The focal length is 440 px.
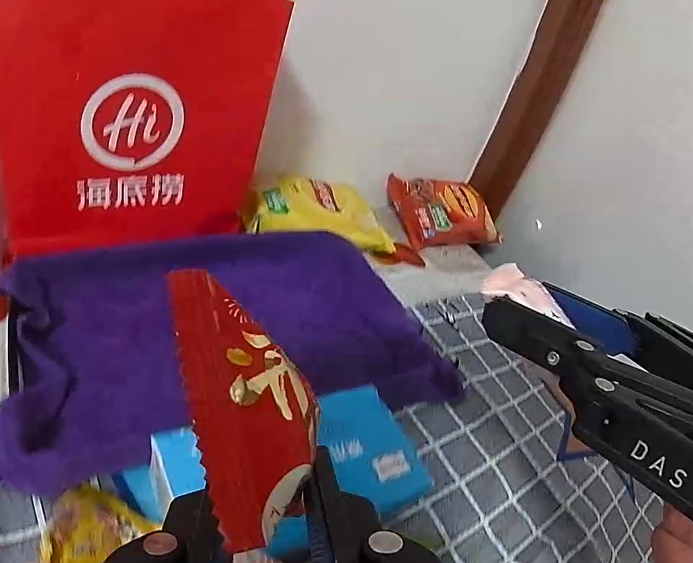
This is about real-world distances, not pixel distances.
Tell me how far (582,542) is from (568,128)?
22.94 inches

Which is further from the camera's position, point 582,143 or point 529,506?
point 582,143

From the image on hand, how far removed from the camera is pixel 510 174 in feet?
2.332

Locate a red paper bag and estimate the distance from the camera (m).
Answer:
(134, 115), 0.305 m

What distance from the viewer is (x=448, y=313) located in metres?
0.492

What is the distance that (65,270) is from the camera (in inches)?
13.25

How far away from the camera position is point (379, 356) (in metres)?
0.394

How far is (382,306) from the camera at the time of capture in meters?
0.418

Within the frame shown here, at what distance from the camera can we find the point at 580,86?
583 millimetres

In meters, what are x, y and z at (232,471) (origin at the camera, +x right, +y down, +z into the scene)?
(-0.018, 0.030, 0.064)

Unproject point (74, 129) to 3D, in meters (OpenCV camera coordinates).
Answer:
(-0.204, -0.128, 0.284)

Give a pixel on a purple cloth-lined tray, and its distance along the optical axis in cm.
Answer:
[115,345], 31.8 cm

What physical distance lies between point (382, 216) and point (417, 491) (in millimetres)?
459

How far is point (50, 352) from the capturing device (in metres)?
0.282

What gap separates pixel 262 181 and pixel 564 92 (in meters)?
0.506

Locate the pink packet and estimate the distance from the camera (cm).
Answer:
[518,283], 18.5 cm

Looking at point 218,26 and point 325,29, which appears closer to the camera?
point 218,26

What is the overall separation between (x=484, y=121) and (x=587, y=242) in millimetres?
248

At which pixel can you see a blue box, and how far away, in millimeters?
[364,459], 249 millimeters

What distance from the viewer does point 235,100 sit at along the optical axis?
13.34 inches

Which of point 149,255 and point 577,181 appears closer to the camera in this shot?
point 149,255
